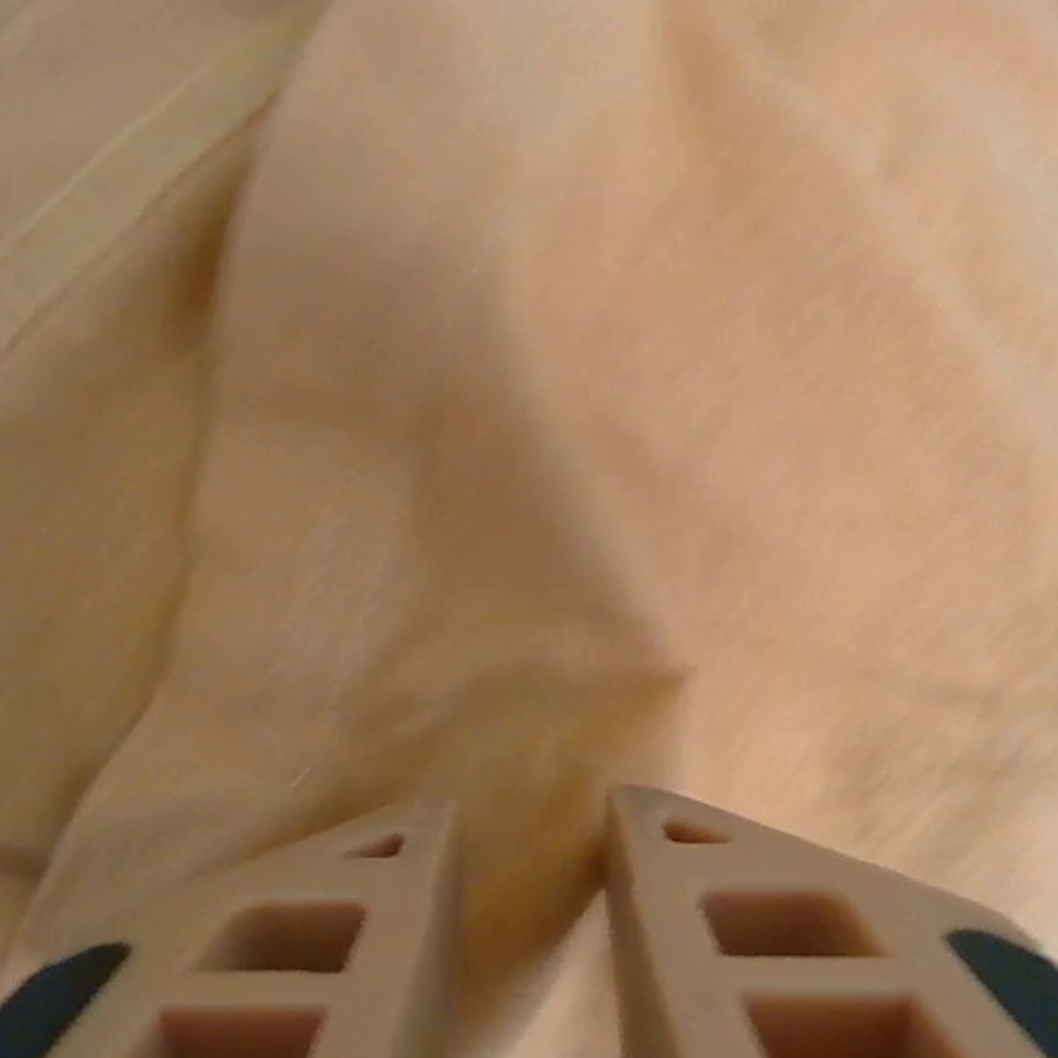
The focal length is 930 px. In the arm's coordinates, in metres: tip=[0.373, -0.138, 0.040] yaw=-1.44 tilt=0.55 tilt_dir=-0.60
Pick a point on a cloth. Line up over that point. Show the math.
Cloth: at (506, 372)
Where the gripper would land: (505, 807)
Error right in the image ≈ 0.000 m
Error up in the image ≈ 0.046 m
Image right, in the arm's axes = (cos(yaw), sin(yaw)) = (cos(-1.44), sin(-1.44)) = (0.130, -0.991)
Image up, in the arm's axes = (-sin(yaw), cos(yaw)) = (0.991, 0.130)
Move = error right * image right + error up * image up = 0.000 * (0.130, -0.991) + 0.046 * (0.991, 0.130) = (0.046, 0.006) m
Target = tip + move = (0.373, -0.138) + (0.046, 0.006) = (0.419, -0.132) m
Length of the move = sqrt(0.046^2 + 0.006^2) = 0.046 m
Lined up already (within 0.02 m)? 0.046 >= 0.02, so no
